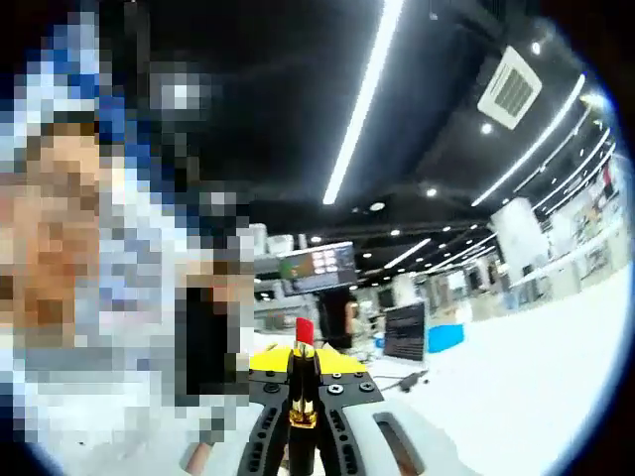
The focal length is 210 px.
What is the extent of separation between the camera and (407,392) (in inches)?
16.40
